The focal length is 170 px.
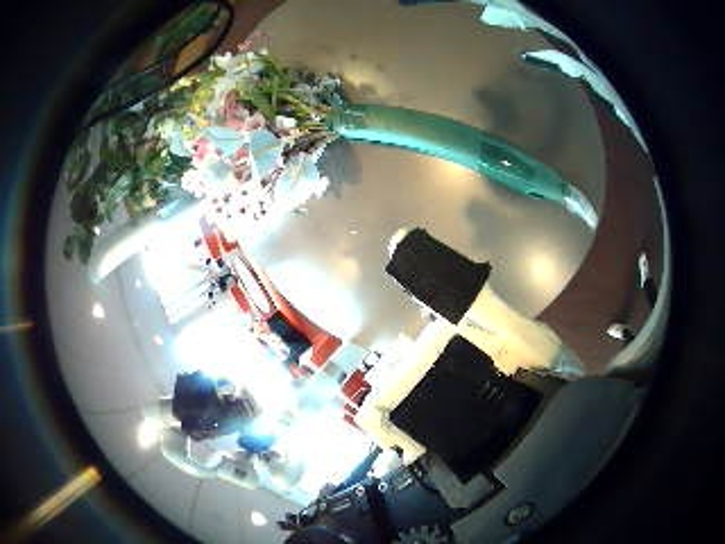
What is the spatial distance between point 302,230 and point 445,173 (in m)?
0.275

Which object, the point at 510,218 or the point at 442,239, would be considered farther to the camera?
the point at 442,239

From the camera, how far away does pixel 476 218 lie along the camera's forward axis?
0.500 feet

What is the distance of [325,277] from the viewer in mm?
372

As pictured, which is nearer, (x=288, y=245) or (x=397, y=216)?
(x=397, y=216)

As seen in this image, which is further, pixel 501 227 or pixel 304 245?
pixel 304 245

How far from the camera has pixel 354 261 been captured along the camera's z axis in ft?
0.962

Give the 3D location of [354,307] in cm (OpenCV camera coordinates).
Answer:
(-0.4, 8.5, 36.3)

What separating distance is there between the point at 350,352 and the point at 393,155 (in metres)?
0.558

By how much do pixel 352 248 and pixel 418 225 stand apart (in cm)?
11.8

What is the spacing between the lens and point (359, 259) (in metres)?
0.284

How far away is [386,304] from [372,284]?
0.046m

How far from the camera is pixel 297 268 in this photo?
0.427m

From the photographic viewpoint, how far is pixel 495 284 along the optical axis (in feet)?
0.556

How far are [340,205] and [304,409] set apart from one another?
0.546 metres

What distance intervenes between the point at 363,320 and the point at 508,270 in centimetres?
29.2

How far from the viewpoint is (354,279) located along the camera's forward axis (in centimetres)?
31.8

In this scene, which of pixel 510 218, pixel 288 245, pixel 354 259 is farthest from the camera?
pixel 288 245

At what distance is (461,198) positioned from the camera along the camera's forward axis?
6.01 inches

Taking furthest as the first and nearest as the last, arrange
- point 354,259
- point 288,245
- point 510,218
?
point 288,245 > point 354,259 > point 510,218

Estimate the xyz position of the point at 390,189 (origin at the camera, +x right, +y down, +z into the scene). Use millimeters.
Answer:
(41, -95, 194)

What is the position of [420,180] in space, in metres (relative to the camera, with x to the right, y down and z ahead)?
(0.070, -0.096, 0.168)

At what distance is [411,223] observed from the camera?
201 millimetres
